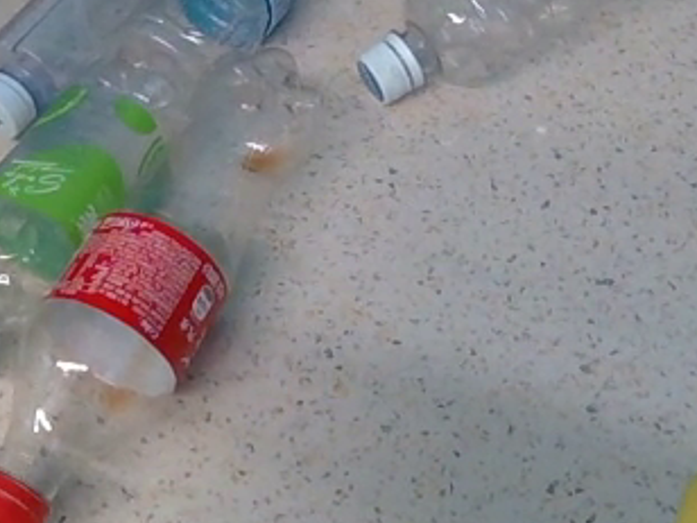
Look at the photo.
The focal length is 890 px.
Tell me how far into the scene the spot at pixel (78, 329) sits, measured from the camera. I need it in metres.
about 0.319m
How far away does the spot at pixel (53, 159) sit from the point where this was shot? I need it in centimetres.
about 36.8cm
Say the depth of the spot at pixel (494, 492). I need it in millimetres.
about 340mm
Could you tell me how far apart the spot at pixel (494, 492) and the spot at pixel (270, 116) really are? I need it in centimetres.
about 20.4cm
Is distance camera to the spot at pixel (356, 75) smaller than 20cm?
no
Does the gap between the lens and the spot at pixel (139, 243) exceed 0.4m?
no
